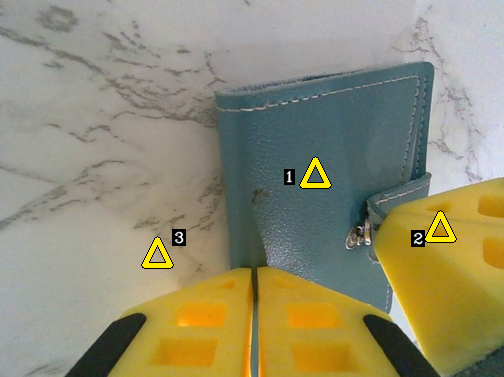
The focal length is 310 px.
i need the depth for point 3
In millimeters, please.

The depth is 78mm.

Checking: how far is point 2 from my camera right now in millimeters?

The depth is 80mm.

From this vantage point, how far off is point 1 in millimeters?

Around 89mm.

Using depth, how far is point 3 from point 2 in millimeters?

About 74mm.

